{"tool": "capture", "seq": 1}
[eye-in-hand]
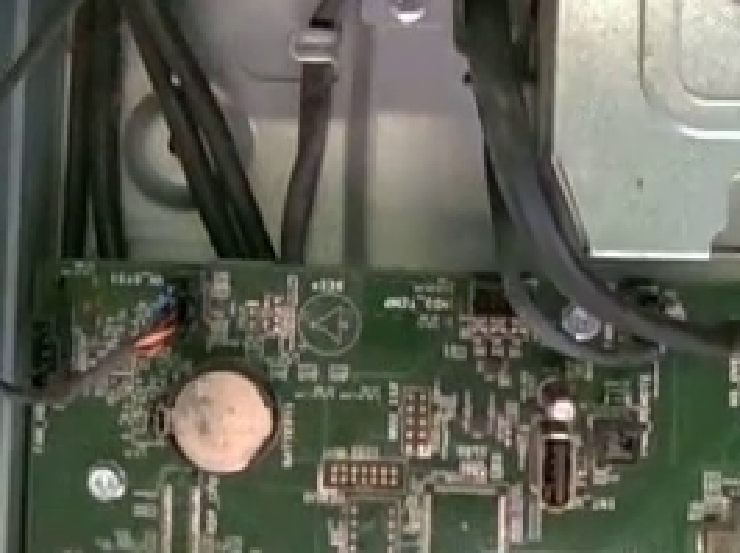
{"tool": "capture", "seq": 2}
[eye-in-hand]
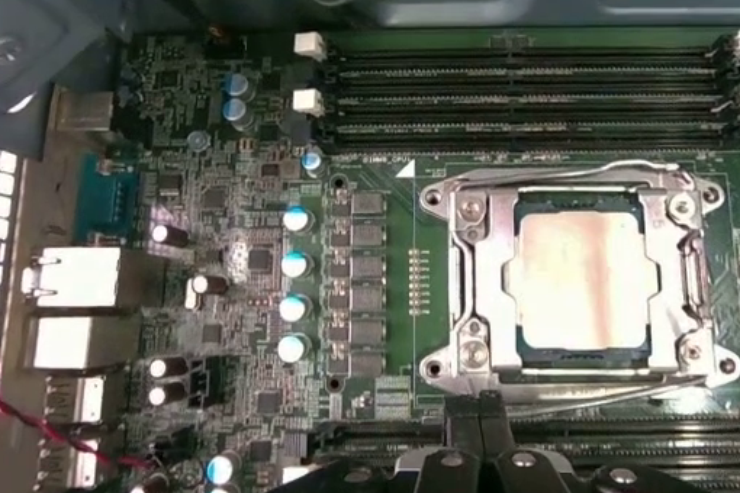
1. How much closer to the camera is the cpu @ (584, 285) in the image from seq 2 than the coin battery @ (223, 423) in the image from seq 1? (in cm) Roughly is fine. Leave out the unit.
3
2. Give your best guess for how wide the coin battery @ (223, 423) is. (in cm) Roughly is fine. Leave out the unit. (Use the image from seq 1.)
2
